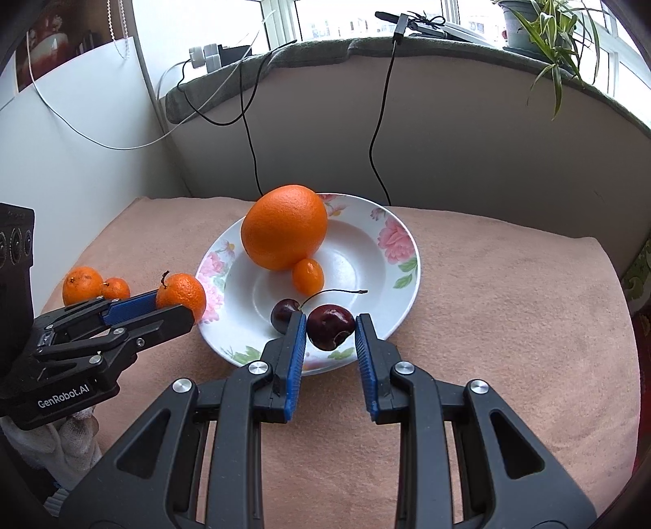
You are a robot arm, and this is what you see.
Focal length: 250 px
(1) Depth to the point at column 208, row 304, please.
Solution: 7.0 in.
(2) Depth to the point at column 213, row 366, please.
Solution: 6.6 in.
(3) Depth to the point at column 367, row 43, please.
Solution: 9.6 in.
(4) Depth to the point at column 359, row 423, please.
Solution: 5.0 in.
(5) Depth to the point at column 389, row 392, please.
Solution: 2.8 in.
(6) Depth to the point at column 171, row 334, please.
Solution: 4.8 in.
